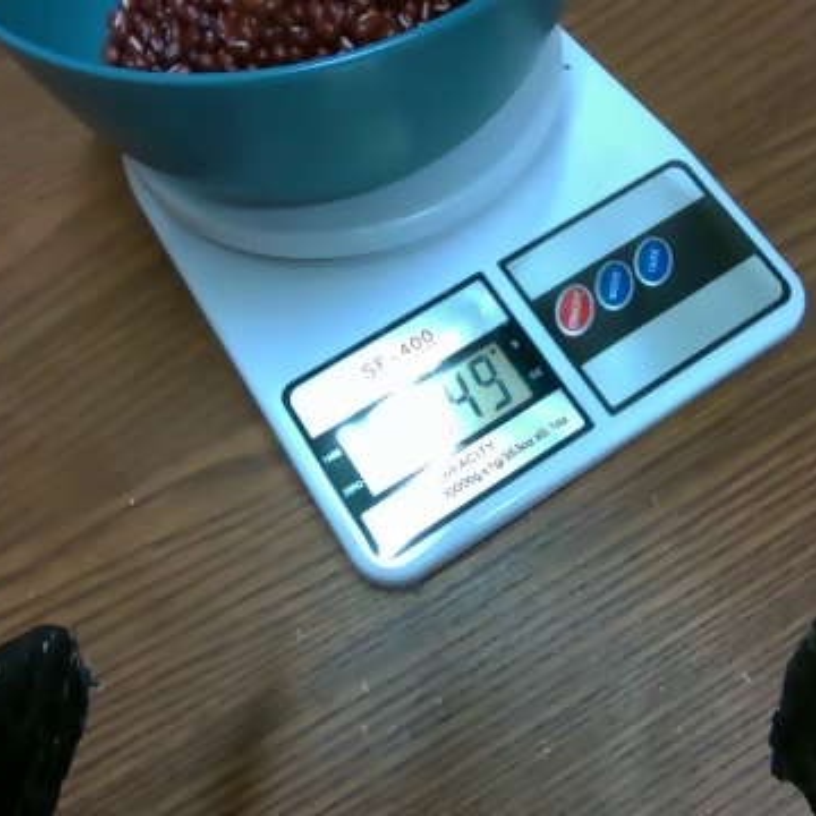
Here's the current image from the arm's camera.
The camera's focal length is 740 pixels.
The Euclidean distance from the gripper fingertips to the scale at pixel (465,361) is 0.121 m.
